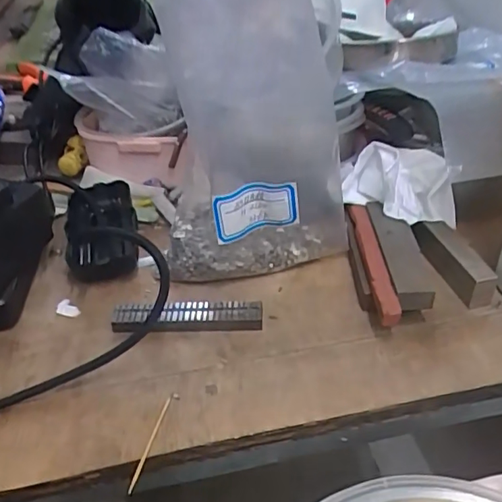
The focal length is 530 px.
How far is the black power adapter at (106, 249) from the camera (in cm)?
42.1
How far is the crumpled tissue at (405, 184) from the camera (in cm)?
40.1
